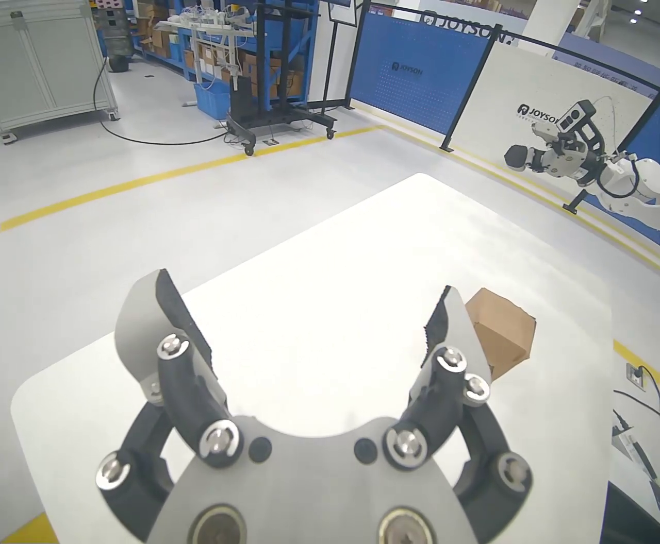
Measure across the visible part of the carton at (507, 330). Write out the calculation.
Physical size ≈ 9.7 cm
Edges: (493, 292), (519, 363)
Size in pixels = √((519 − 493)² + (363 − 292)²) = 76 px
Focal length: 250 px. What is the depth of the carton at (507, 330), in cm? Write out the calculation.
Distance from the camera = focal length × physical size ÷ size in pixels = 250 × 9.7 ÷ 76 = 31.9 cm
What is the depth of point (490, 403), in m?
0.322
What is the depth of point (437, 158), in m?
2.612
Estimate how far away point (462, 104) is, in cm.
248.5
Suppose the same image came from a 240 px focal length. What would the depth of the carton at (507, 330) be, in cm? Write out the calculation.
Distance from the camera = focal length × physical size ÷ size in pixels = 240 × 9.7 ÷ 76 = 30.6 cm
